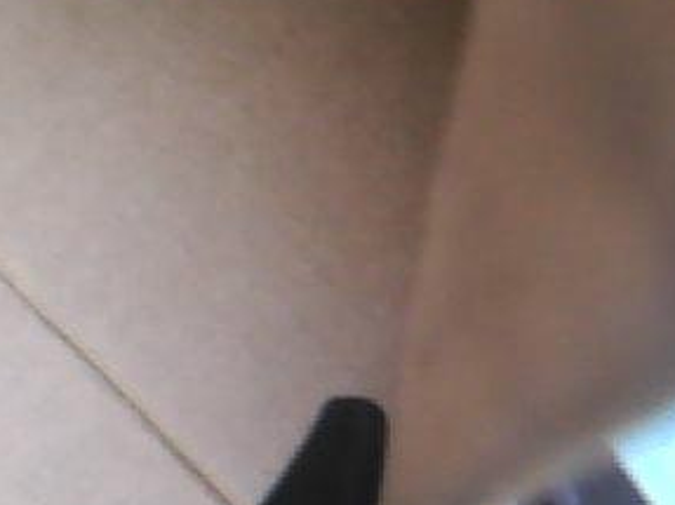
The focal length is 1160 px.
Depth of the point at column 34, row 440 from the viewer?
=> Looks like 201 mm.
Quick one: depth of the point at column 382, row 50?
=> I'd say 216 mm.
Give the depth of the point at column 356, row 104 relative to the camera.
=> 214 mm from the camera.
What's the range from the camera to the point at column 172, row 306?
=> The depth is 206 mm.
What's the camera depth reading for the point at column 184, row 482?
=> Its depth is about 198 mm.
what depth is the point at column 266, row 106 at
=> Roughly 215 mm.
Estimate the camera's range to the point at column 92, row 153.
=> The point at column 92, row 153 sits about 214 mm away.
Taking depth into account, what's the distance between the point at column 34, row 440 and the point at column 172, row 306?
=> Close to 31 mm.
